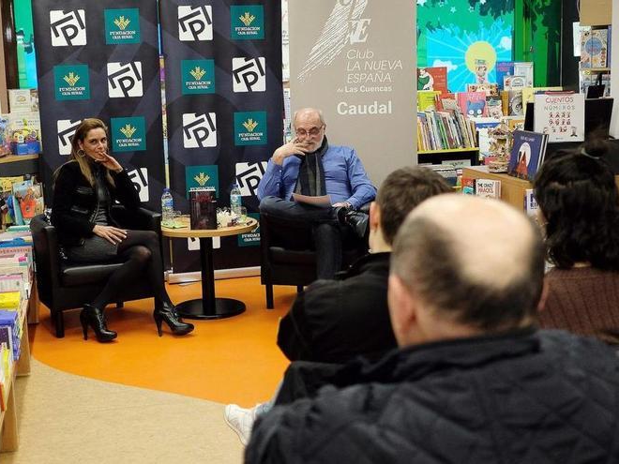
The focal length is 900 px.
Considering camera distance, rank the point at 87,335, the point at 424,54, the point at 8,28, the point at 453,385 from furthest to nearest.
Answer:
the point at 424,54, the point at 8,28, the point at 87,335, the point at 453,385

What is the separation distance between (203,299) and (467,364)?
505cm

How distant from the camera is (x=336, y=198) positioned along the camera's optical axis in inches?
243

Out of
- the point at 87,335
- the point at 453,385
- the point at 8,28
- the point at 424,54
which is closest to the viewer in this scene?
the point at 453,385

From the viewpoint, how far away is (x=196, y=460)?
12.7 feet

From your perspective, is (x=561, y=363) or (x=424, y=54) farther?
(x=424, y=54)

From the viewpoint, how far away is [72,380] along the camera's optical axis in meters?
4.99

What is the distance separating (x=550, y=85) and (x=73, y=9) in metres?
8.07

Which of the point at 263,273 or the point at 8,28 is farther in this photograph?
the point at 8,28

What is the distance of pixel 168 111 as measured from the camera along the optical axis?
693 cm

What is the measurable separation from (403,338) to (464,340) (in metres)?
0.12

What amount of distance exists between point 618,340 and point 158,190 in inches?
200

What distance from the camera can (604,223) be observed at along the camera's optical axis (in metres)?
2.44

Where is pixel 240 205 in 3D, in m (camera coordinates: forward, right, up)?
(6.87, -0.53, 0.20)

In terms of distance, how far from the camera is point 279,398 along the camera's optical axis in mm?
2297

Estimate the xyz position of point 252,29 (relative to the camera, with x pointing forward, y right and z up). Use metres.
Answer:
(6.94, -0.44, 1.57)

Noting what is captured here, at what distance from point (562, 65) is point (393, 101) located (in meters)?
7.03

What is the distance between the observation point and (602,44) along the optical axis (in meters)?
6.23

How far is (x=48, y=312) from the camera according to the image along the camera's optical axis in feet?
21.4

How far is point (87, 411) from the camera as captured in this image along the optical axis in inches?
177

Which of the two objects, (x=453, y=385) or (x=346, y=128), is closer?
(x=453, y=385)

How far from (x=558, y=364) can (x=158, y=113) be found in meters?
6.00

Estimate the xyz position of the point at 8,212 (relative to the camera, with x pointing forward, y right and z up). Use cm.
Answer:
(718, -240, 16)
